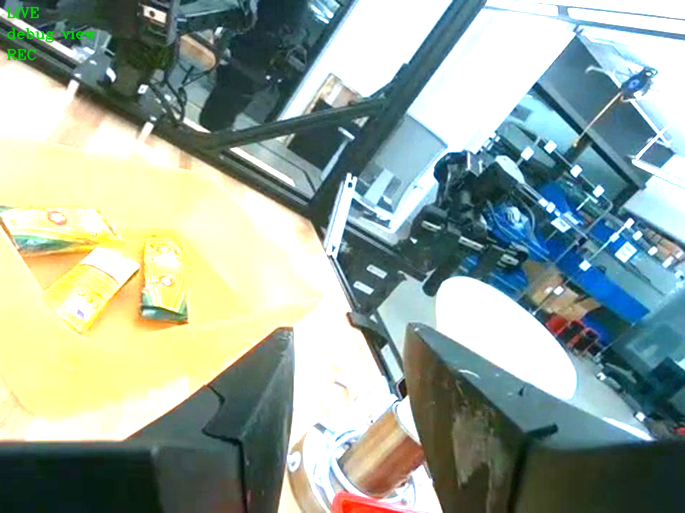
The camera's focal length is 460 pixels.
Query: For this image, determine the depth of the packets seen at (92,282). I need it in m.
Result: Approximately 0.31 meters.
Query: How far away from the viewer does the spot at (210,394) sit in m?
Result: Around 0.07 meters.
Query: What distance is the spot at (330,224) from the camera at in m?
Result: Roughly 0.77 meters from the viewpoint.
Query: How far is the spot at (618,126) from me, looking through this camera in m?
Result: It's 4.65 meters away.
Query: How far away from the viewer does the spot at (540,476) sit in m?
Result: 0.06 meters from the camera.
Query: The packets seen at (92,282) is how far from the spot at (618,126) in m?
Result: Approximately 5.35 meters.
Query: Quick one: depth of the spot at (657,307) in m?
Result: Its depth is about 4.44 meters.
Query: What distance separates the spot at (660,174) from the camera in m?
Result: Estimated at 4.70 meters.
